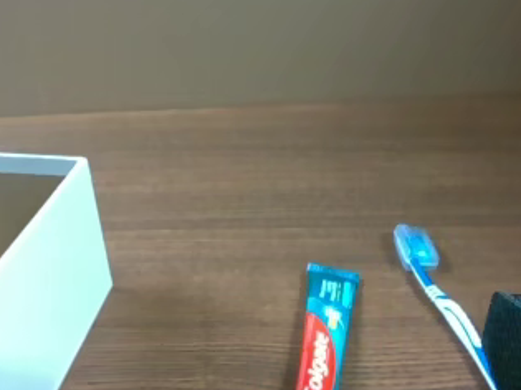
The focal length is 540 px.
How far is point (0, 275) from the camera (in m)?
0.236
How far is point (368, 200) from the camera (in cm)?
44.8
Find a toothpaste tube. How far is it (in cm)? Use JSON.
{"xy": [333, 283], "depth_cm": 35.0}
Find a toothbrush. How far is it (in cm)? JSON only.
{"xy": [417, 252], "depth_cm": 37.1}
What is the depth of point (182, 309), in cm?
34.7
